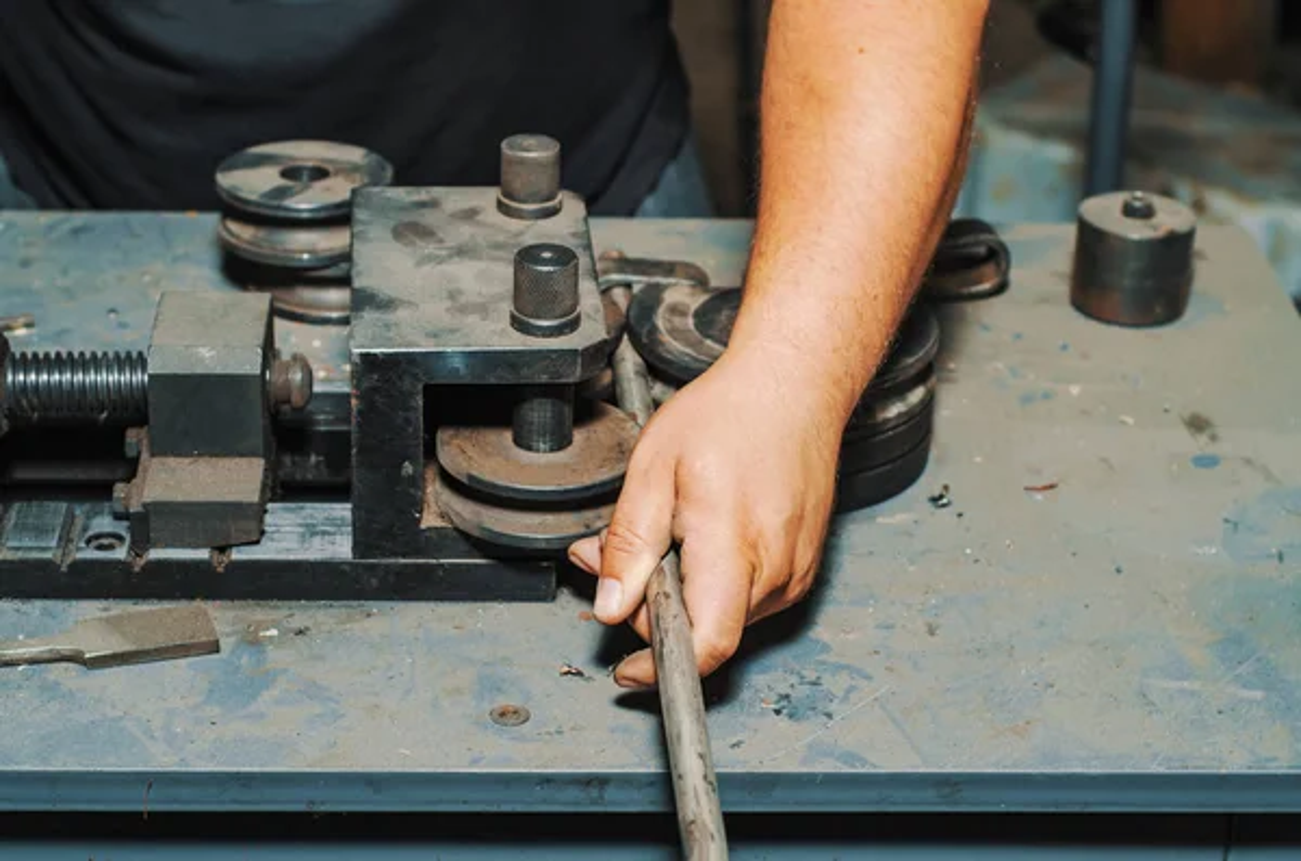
Input: Is the metal bolt at (545, 291) located more distant from the camera compared to the cylindrical metal block at (1132, 259)? Reply YES or NO.
Output: NO
Input: I'm checking: the circular pulley wheel at (712, 319) further than 0.8m from the camera? Reply YES or NO.
Output: YES
Input: Estimate the camera's range to the surface at (233, 662). Round it. Reply in plain English.
Output: It's roughly 1.4m from the lens.
Input: what is distance between the cylindrical metal block at (1132, 259) and the metal bolt at (545, 291)
Round it. Reply in plain English.
Output: They're about 0.5m apart.
Input: The surface at (233, 662) and the circular pulley wheel at (712, 319): distance? Round it. Reply in plain English.
Output: It comes to 0.3m.
Input: So how far away from us is the surface at (1091, 727) in this picture? Round it. Reply in plain English.
Output: Approximately 1.4m.
